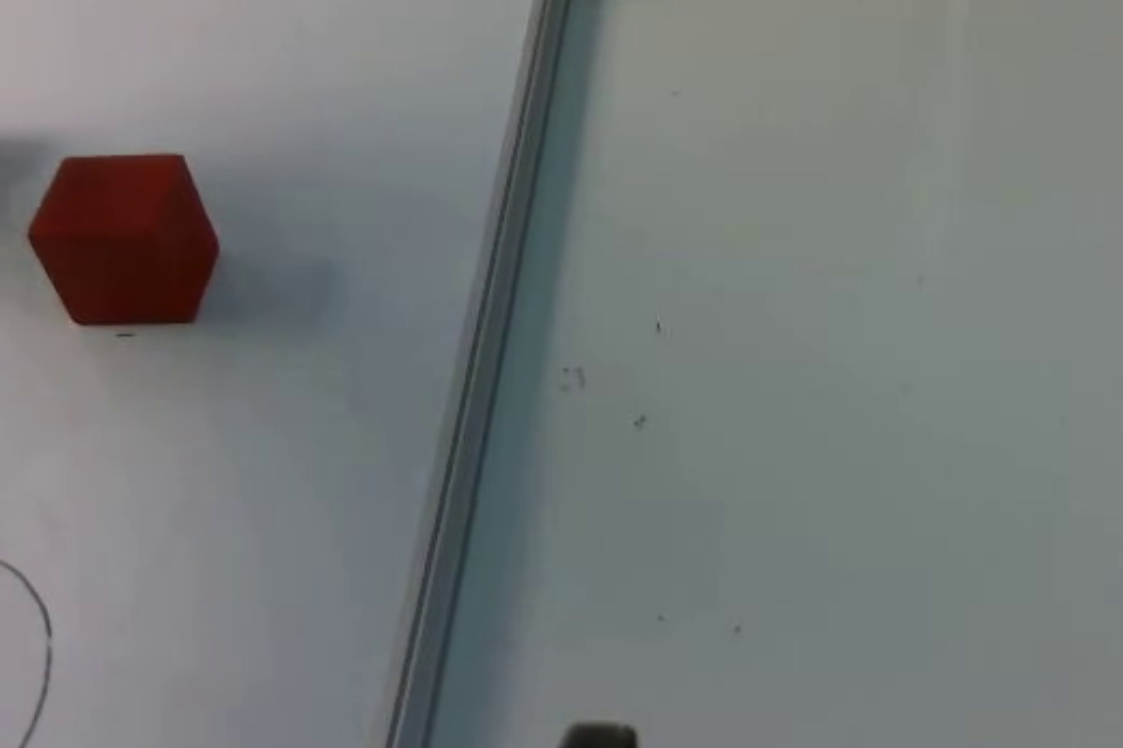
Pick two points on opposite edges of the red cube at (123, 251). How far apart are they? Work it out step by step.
Actual size: about 6.7 cm
Edge pixels: (120, 155), (126, 323)
Size in the image = sqrt((126 - 120)^2 + (323 - 155)^2) = 168 px
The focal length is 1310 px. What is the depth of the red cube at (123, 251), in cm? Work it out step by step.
Distance = focal length * actual size / size in the image = 1310 * 6.7 / 168 = 52.2 cm
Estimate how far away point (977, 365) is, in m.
0.528
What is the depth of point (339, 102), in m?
0.646
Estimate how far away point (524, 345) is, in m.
0.547
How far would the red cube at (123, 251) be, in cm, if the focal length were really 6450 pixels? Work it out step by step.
Distance = focal length * actual size / size in the image = 6450 * 6.7 / 168 = 257.2 cm
